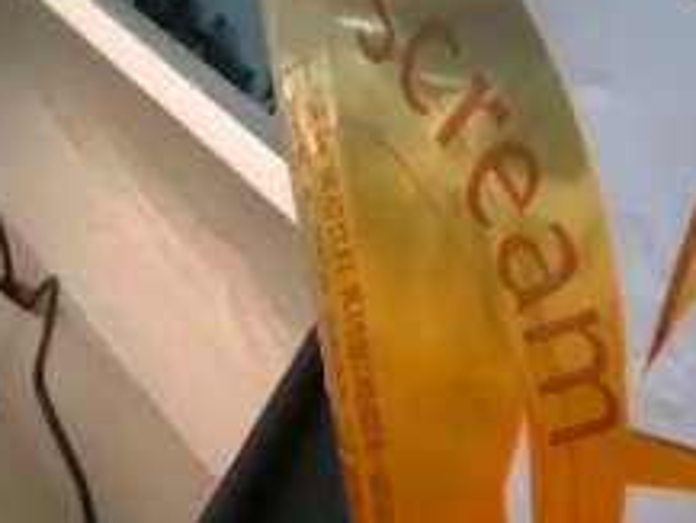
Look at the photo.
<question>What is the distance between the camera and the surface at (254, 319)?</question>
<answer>55.5 cm</answer>
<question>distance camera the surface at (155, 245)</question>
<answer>62.2 cm</answer>
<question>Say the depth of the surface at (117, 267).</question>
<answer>64.0 cm</answer>
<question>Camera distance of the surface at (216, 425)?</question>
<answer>55.8 cm</answer>
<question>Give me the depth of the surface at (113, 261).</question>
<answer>64.3 cm</answer>
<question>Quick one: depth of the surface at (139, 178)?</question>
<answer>64.7 cm</answer>
